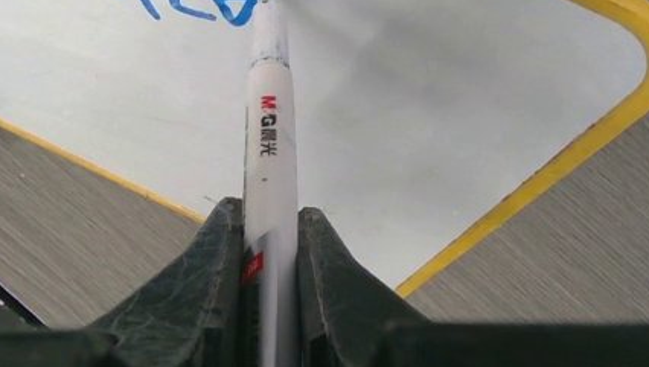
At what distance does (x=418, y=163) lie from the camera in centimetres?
21.4

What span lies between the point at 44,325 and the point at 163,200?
4.36 inches

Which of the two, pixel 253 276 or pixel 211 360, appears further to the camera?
pixel 253 276

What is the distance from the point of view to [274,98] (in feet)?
0.433

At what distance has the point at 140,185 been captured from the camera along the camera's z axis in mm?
311

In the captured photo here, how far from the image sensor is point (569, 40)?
148mm

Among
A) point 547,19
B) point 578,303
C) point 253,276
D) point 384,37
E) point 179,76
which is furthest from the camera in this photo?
point 578,303

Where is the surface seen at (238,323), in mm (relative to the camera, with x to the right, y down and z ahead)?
(-14, 22, 107)

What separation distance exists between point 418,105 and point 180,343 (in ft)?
0.424

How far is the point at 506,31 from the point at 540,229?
0.198 meters

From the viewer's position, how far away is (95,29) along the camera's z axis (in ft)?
0.700

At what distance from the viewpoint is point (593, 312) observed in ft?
1.113

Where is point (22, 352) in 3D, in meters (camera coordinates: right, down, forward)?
(-0.016, 0.009, 0.034)

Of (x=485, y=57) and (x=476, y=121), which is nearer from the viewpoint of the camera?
(x=485, y=57)

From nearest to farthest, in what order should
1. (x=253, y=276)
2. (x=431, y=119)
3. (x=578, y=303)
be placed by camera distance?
(x=253, y=276)
(x=431, y=119)
(x=578, y=303)

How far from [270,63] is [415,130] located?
0.240 feet

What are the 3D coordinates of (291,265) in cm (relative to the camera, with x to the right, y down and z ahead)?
(-0.6, 1.4, 11.2)

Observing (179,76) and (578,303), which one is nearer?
(179,76)

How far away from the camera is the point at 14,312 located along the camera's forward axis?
35.6 centimetres

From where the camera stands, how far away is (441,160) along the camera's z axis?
0.207m

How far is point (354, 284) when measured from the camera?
9.7 centimetres

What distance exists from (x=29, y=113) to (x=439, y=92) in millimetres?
195
